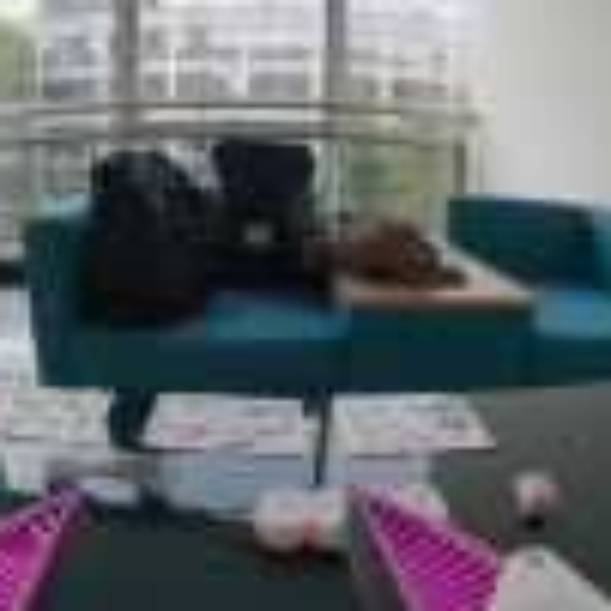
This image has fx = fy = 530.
Comparing how far the point at 390,281 and the point at 3,111 are from the camera, the nearer is the point at 390,281.
The segment joining the point at 178,154 and the point at 390,281 has a length of 228 centimetres.
The camera is separated from the point at 486,136 by 288 centimetres.
The distance from the camera to the point at 317,87 is 314 centimetres.
